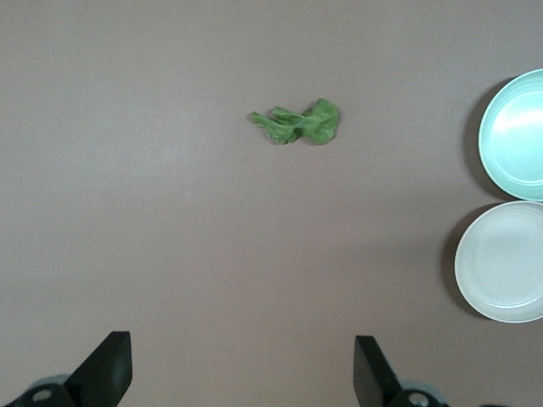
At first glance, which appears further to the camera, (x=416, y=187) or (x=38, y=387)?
(x=416, y=187)

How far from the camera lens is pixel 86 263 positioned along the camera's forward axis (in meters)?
0.641

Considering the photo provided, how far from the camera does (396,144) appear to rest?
0.606 meters

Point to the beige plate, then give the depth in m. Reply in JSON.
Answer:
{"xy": [517, 261], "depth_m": 0.612}

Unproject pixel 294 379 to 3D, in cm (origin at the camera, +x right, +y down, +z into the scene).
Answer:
(3.9, 30.5, 65.1)

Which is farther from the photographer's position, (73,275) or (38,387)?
(73,275)

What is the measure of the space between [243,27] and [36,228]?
47.8 cm

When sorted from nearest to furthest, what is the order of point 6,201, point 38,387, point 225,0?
point 38,387, point 225,0, point 6,201

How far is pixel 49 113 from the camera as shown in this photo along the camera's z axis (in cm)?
61.6

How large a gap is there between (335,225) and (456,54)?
32.4cm

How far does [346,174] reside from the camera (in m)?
0.613

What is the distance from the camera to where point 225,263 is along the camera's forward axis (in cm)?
63.4

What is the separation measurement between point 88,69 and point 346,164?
44.2 centimetres

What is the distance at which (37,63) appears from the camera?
608mm

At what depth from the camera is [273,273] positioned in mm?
633

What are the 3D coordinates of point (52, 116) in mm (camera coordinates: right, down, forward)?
(-359, -142, 616)

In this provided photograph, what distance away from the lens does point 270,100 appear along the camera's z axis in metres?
0.604

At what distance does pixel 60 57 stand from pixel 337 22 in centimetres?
44.4
